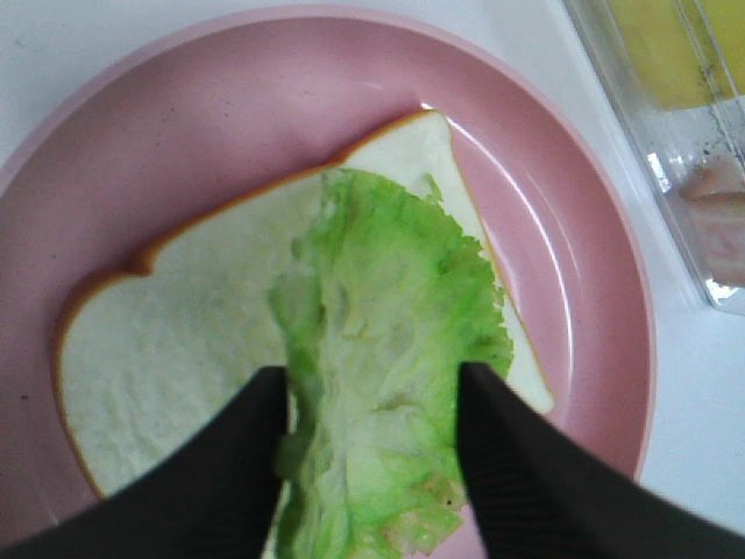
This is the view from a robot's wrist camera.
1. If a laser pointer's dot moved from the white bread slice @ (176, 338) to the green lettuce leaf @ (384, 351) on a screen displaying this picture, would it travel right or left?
Right
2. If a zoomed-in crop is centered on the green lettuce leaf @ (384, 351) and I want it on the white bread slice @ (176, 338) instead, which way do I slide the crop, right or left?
Left
